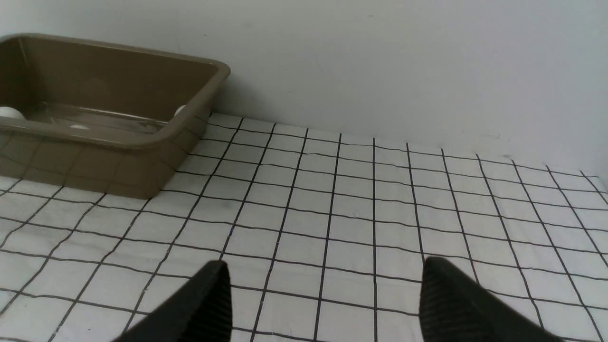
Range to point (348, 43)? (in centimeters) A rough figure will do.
56 centimeters

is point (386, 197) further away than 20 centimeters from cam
yes

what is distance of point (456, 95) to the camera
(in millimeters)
572 millimeters

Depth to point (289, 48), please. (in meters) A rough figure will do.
0.57 meters

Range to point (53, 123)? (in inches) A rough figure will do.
22 inches

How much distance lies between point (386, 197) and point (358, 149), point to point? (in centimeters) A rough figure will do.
11 centimeters

